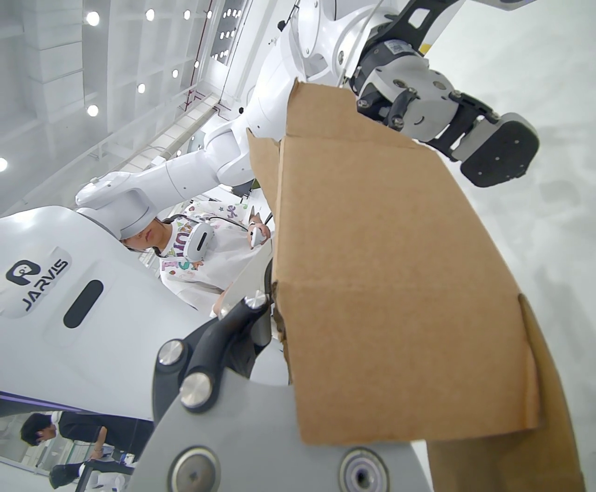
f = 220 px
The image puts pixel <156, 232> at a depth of 83.1 centimetres.
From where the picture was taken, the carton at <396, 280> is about 6.8 centimetres away.
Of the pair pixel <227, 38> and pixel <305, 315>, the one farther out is pixel <227, 38>.
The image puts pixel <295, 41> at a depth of 26.2 centimetres.
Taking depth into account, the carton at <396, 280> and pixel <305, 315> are 3.1 centimetres apart.
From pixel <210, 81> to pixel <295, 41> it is 765.1 centimetres.
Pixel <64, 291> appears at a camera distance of 26.8 centimetres.
